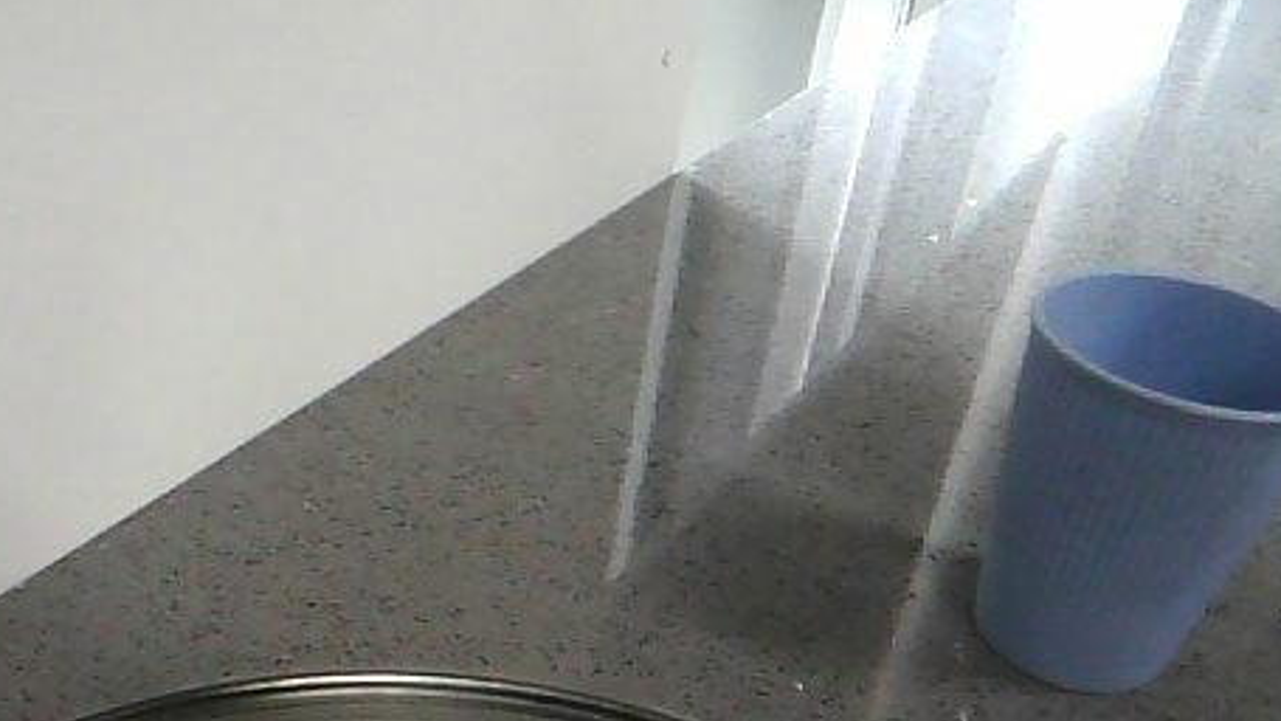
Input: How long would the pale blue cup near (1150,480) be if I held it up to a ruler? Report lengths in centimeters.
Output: Roughly 11.9 centimeters.
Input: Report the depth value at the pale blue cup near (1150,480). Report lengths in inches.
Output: Roughly 14.3 inches.
